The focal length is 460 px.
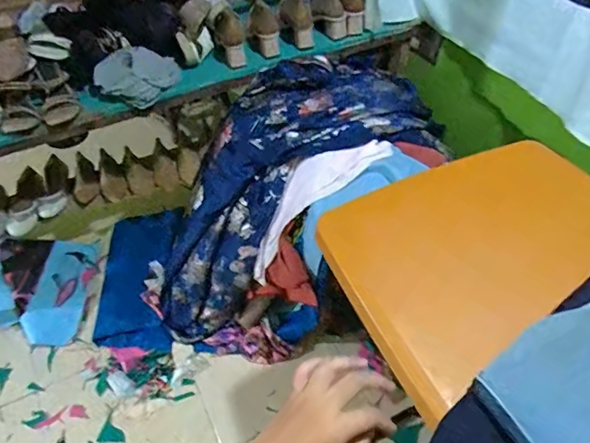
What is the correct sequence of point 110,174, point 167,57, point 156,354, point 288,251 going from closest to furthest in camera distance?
point 288,251 → point 167,57 → point 156,354 → point 110,174

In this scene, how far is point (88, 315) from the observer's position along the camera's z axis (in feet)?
4.588

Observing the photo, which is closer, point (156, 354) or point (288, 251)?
point (288, 251)

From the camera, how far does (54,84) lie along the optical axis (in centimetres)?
112.2

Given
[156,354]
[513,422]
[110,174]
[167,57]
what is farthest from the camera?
[110,174]

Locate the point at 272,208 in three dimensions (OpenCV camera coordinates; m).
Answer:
(-0.055, -0.030, 1.089)

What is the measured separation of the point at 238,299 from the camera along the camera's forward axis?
1266 mm

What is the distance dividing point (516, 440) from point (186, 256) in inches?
37.21

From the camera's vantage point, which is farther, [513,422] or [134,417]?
[134,417]

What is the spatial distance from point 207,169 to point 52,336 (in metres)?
0.701

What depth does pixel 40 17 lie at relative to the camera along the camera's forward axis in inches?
44.12

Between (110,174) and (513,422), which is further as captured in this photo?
(110,174)

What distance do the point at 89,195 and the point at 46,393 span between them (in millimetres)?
604

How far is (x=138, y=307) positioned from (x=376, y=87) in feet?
3.120

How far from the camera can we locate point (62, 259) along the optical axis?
1.503 metres

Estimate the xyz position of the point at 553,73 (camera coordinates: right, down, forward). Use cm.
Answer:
(56.0, -32.1, 98.9)

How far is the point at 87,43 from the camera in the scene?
116.6cm

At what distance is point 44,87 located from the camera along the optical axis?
1.104 m

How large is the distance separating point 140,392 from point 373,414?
1.026m

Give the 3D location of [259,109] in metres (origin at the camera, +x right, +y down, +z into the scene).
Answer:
(-0.089, -0.282, 1.153)

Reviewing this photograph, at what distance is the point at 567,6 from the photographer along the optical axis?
36.27 inches

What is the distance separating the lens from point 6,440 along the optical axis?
1.154 metres

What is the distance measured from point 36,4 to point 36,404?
103.3 cm
